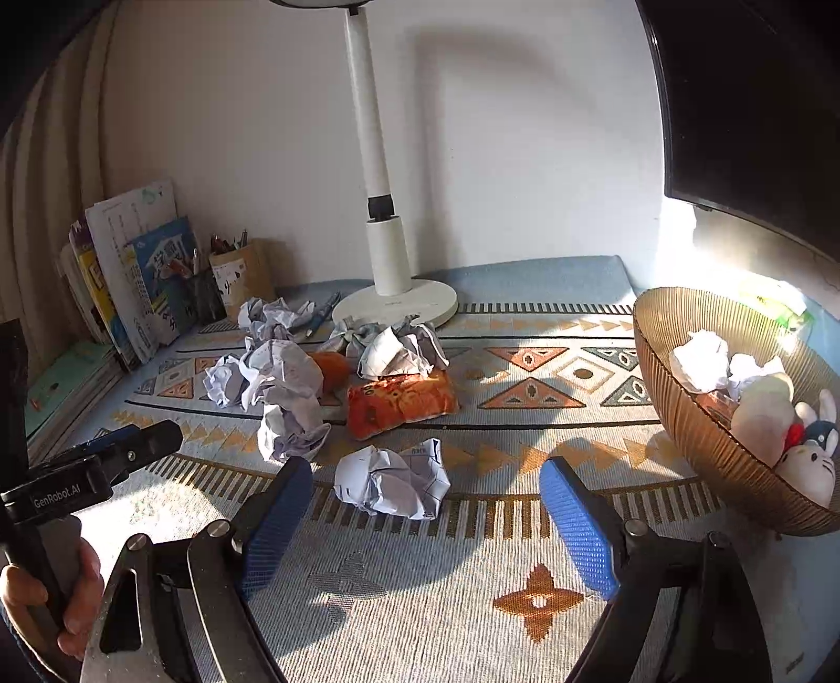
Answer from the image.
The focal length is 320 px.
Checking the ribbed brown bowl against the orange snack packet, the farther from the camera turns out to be the orange snack packet.
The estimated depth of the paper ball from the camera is 160 mm.
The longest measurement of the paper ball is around 63 mm.
